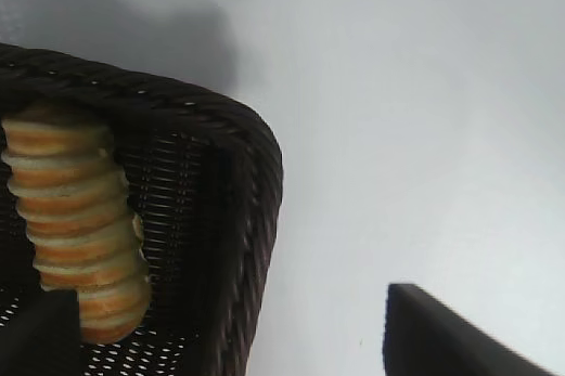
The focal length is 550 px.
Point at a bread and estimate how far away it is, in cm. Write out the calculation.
Location: (67, 183)
Edges: (42, 102), (118, 340)
Size in the image = sqrt((118 - 42)^2 + (340 - 102)^2) = 250 px
Actual size ≈ 15.1 cm
Depth = focal length * actual size / size in the image = 550 * 15.1 / 250 = 33.2 cm
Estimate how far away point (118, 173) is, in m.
0.34
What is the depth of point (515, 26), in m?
0.31
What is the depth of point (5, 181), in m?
0.36
